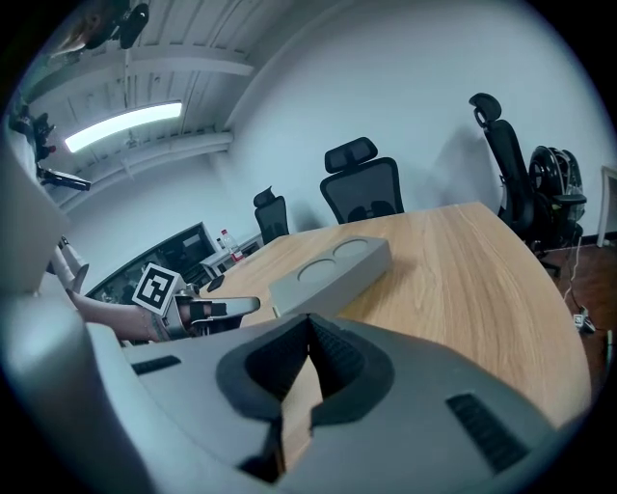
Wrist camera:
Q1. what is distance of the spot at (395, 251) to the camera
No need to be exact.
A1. approximately 33 centimetres

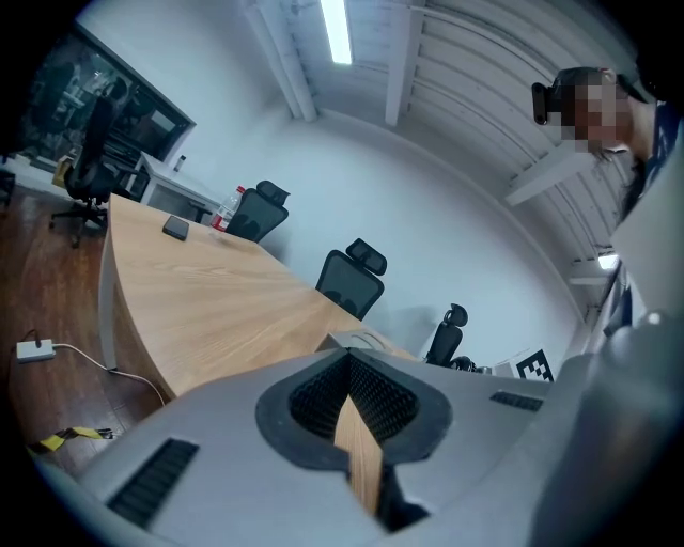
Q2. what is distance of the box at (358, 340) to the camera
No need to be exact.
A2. approximately 40 centimetres

